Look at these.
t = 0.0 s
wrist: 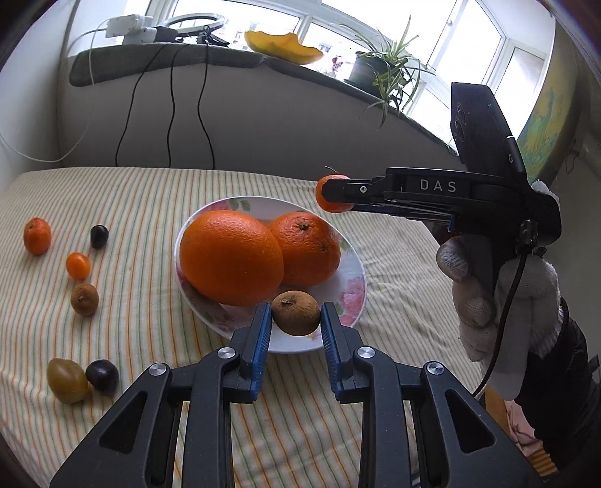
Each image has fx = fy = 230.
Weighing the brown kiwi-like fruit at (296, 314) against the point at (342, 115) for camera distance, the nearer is the brown kiwi-like fruit at (296, 314).
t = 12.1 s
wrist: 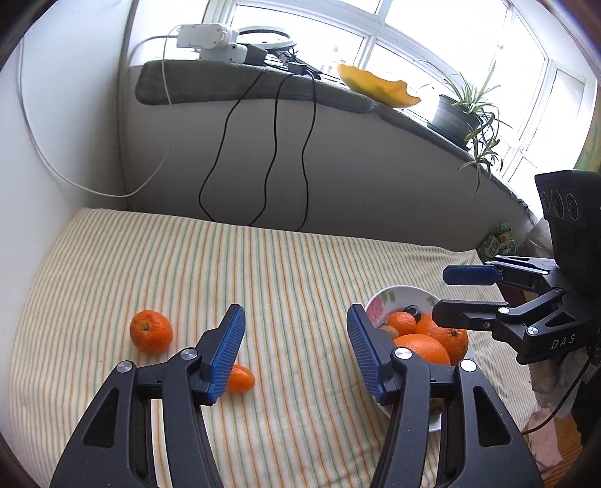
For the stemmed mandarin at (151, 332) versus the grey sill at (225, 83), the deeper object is the grey sill.
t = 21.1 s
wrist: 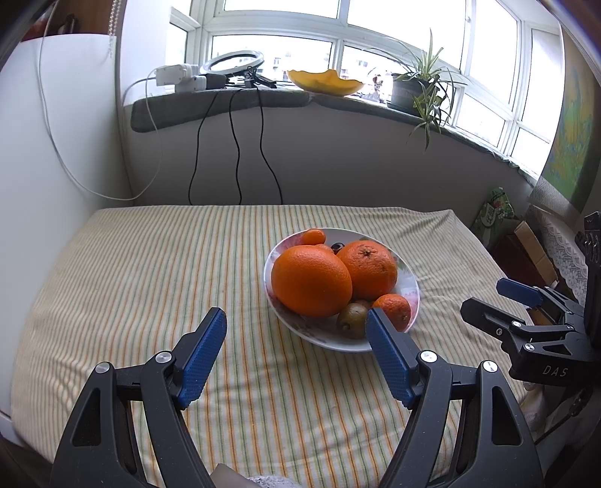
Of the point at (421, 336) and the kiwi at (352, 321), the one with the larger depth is the point at (421, 336).
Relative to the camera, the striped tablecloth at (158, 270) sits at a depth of 26.1 cm.
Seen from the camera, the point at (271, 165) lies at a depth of 51.5 cm.
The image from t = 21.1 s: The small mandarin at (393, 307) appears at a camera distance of 18.3 cm.
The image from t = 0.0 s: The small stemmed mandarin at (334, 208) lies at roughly 17.7 cm from the camera.
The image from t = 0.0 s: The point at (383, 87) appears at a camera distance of 36.7 cm.
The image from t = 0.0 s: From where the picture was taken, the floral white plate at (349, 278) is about 22.2 cm away.
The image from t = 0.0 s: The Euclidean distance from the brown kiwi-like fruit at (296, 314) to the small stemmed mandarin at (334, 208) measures 9.6 cm.
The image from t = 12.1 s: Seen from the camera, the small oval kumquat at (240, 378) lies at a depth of 15.6 cm.
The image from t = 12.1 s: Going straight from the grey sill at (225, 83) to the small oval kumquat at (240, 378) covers 39.7 cm.
